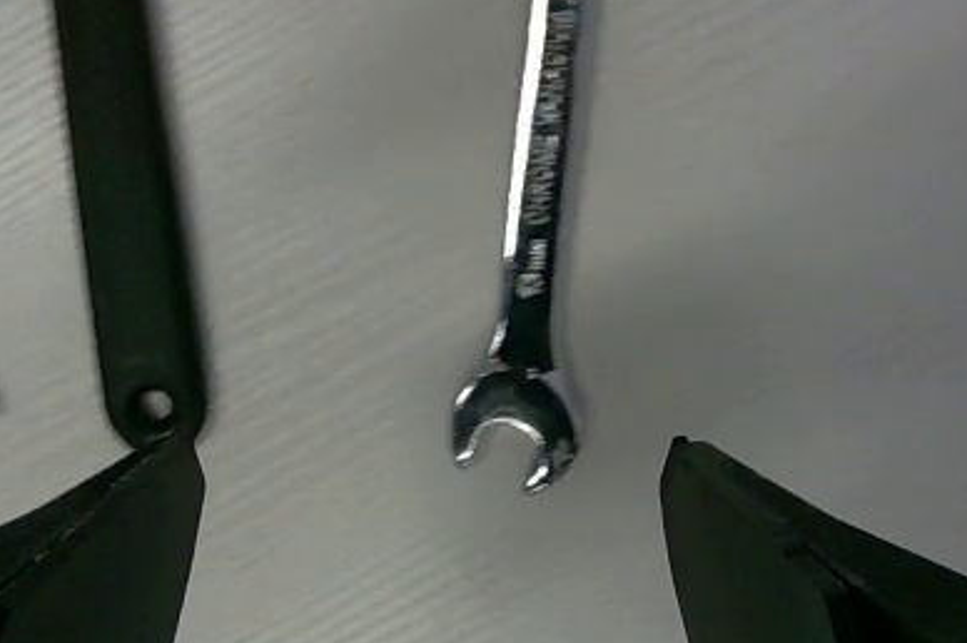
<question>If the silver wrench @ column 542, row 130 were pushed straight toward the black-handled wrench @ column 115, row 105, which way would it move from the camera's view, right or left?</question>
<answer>left</answer>
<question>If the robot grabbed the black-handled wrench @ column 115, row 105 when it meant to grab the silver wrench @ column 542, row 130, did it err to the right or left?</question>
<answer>left</answer>
